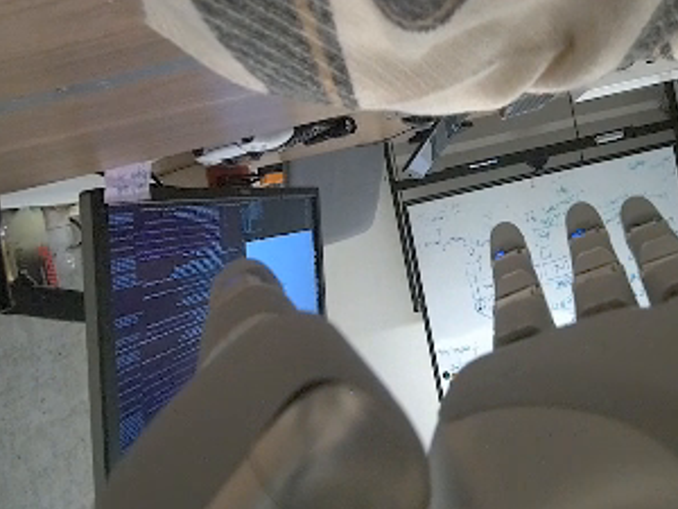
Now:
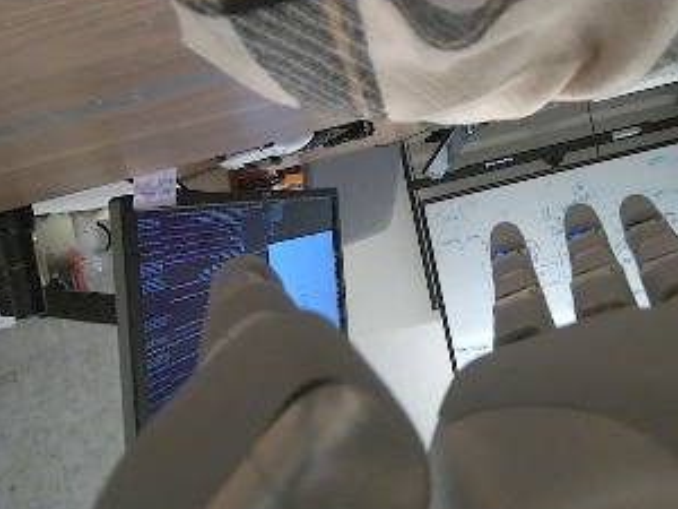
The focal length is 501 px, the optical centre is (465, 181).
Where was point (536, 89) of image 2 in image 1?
[510, 79]
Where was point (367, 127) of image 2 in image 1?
[349, 125]
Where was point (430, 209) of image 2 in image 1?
[413, 210]
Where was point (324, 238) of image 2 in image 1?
[304, 237]
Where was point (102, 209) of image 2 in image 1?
[74, 204]
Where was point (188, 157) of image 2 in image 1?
[162, 149]
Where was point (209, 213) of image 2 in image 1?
[184, 209]
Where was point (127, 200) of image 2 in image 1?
[98, 193]
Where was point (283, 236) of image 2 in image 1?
[262, 234]
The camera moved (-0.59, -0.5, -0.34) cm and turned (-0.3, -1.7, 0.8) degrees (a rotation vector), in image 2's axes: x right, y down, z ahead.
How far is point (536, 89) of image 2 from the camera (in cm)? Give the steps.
In image 1: (510, 79)
Lens distortion: small, but non-square pixels can throw off triangulation
Depth ≈ 22.8 cm
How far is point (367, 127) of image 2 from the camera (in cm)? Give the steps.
In image 1: (349, 125)
Lens distortion: small
Corrected for the turn = (349, 125) rotated by (0.3, 1.7, -0.8) degrees = (364, 124)
Parallax in x = 364 − 367 = -3 px, too small to triangulate
Depth ≈ 96.8 cm
